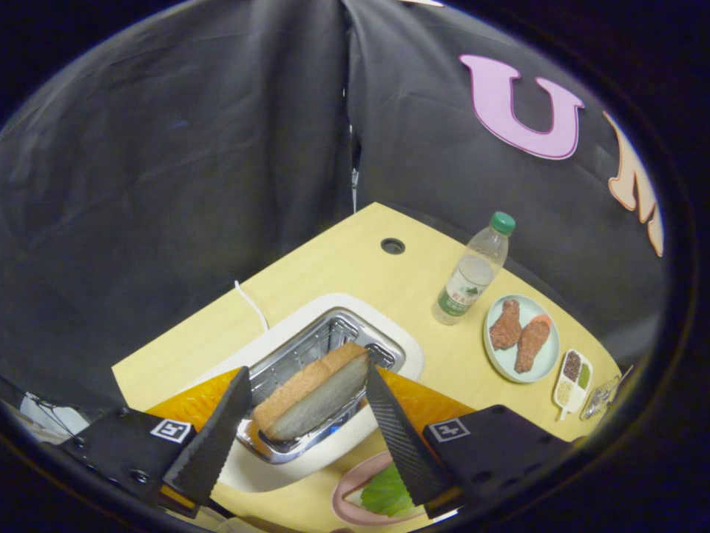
> Depth of the yellow table @ (355,273) from the viewer (centimetres)? A rough figure will do. Write numbers in words.
forty-eight centimetres
> What's the camera depth reading for the surface at (126,363) (centimetres)? A rough figure will do. Write numbers in words.
twenty-five centimetres
> Which one's further back, the surface at (125,377) or the surface at (399,381)?
the surface at (125,377)
> Between the surface at (478,360) and the surface at (462,320), which is further from where the shot was taken?
the surface at (462,320)
> How far is the surface at (182,164) from me, looking through this camera (centimetres)? A rough figure will do. Write numbers in words.
thirty-six centimetres
> what is distance of the surface at (409,103) to the camera
Use centimetres. A rough figure will do. Write numbers in words.
fifty centimetres
